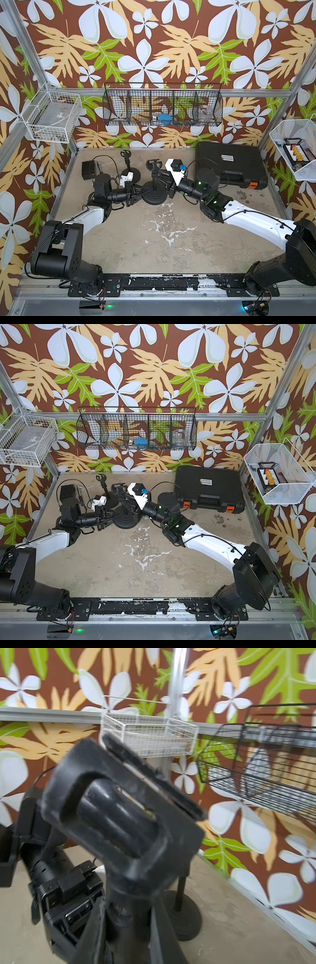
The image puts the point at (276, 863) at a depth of 52 cm.
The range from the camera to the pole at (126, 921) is 7 cm.
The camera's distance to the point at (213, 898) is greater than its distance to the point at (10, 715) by 14 cm.
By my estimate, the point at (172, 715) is 68 cm from the camera.
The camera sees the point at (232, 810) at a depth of 59 cm.
